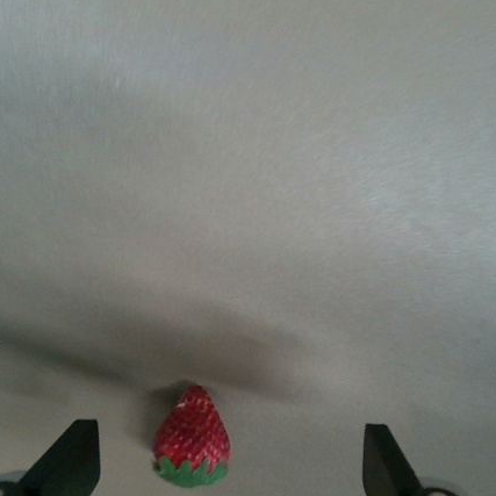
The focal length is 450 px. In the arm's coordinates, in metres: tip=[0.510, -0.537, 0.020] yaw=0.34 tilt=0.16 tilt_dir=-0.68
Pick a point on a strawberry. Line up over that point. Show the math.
Strawberry: at (193, 439)
Where the gripper would land: (231, 433)
Offset right in the picture ≈ -0.014 m
Offset up in the picture ≈ 0.005 m
Picture right, in the arm's axes = (cos(yaw), sin(yaw)) = (cos(0.34), sin(0.34)) = (0.943, 0.333)
Picture up, in the arm's axes = (-sin(yaw), cos(yaw)) = (-0.333, 0.943)
Move = offset right · picture right + offset up · picture up = -0.014 · (0.943, 0.333) + 0.005 · (-0.333, 0.943) = (-0.015, 0.000) m
New position = tip + move = (0.510, -0.537) + (-0.015, 0.000) = (0.495, -0.537) m
Distance to move = √((-0.015)² + 0.000²) = 0.015 m
Lined up before the move (within 0.02 m)? 0.015 < 0.02, so yes
